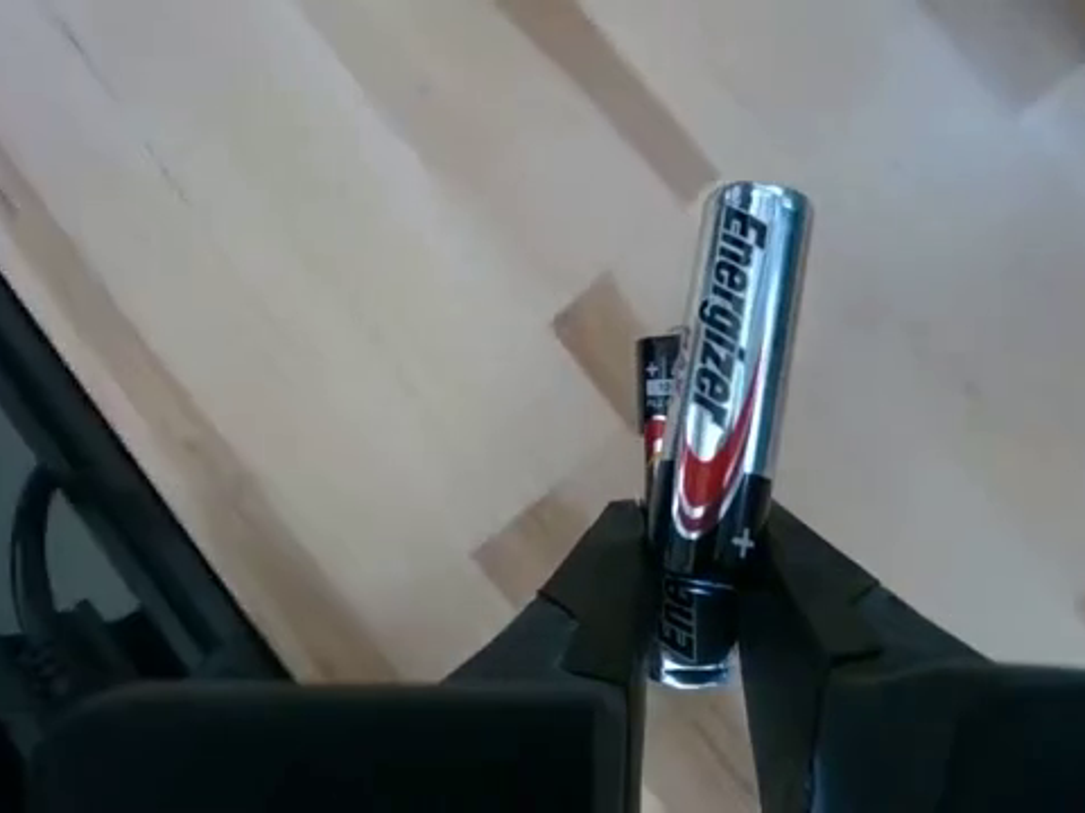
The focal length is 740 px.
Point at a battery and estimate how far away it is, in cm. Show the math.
Position in the image: (708, 509)
Endpoints: (674, 685), (770, 186)
Size in the image = √((770 − 674)² + (685 − 186)²) = 508 px
True size ≈ 6.2 cm
Depth = focal length × true size ÷ size in the image = 740 × 6.2 ÷ 508 = 9.0 cm
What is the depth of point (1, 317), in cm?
18.2
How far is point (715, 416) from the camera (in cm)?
8.8
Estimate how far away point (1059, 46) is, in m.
0.125
